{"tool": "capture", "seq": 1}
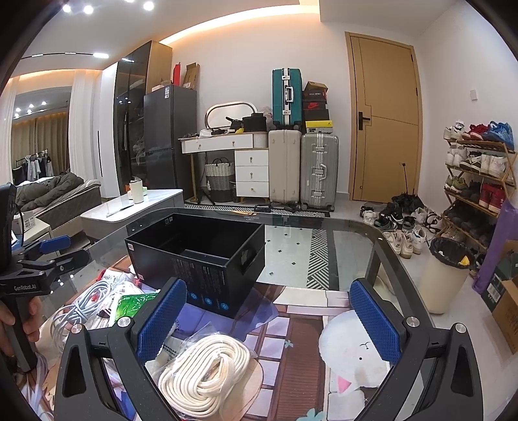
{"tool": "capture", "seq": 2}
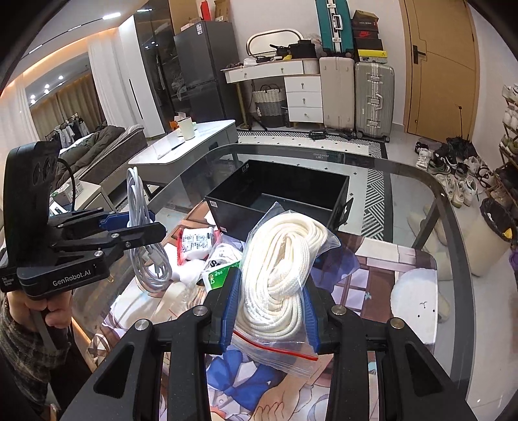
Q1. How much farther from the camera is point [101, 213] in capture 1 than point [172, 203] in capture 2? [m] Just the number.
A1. 0.41

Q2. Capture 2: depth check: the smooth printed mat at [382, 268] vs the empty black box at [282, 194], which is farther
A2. empty black box

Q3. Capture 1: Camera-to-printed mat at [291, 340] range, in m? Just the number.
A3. 0.18

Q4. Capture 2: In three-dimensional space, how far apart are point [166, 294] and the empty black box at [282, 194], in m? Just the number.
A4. 0.25

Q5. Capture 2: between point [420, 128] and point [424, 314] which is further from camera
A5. point [420, 128]

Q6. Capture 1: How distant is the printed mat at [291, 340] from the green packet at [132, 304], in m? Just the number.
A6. 0.16

